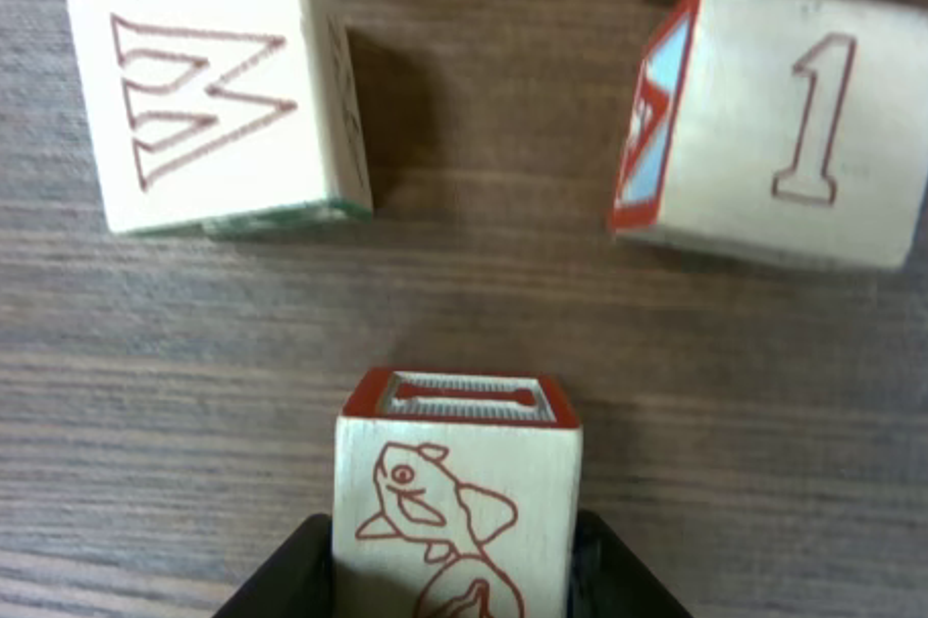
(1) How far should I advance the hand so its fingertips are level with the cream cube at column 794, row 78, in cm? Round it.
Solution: 1 cm
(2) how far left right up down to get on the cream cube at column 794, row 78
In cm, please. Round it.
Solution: right: 4 cm, up: 6 cm
